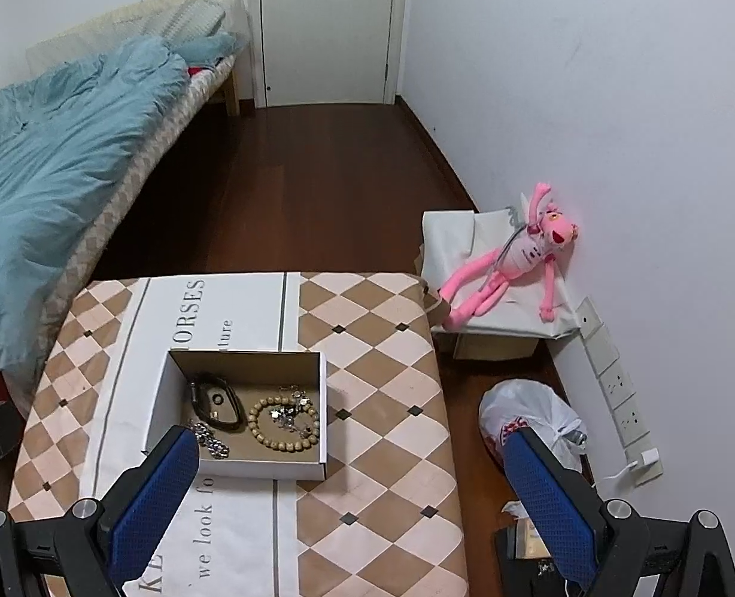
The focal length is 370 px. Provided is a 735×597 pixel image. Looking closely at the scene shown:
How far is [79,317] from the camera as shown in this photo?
45.5 cm

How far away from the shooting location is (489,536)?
674 millimetres

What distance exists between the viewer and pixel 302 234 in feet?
4.28

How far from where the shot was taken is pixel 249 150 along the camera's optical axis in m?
1.74

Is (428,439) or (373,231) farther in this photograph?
(373,231)

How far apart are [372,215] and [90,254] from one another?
3.369 ft

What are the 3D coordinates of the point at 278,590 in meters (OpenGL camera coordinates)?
(-0.084, -0.281, -0.267)

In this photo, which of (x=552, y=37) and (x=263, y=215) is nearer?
(x=552, y=37)

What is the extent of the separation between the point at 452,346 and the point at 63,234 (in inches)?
35.05

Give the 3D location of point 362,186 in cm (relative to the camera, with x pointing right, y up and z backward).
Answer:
(-1.9, 48.1, -154.3)

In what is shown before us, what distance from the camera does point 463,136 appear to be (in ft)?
4.54

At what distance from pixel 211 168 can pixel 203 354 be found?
1.53 m

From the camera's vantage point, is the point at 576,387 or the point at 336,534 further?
the point at 576,387

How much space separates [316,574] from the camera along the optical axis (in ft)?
0.93

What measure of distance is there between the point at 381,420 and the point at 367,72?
7.653 feet

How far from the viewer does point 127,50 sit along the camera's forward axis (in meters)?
1.19

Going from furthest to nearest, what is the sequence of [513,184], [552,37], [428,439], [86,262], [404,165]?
[404,165] > [513,184] > [552,37] > [86,262] > [428,439]

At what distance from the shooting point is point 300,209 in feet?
4.62

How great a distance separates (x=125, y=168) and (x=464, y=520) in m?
1.16

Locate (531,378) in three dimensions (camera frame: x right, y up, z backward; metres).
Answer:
(0.460, -0.215, -0.940)

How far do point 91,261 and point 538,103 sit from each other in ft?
3.82

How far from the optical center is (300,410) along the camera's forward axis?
0.40 meters

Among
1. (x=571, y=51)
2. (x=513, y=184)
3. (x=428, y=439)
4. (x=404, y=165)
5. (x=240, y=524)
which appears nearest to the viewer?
(x=240, y=524)
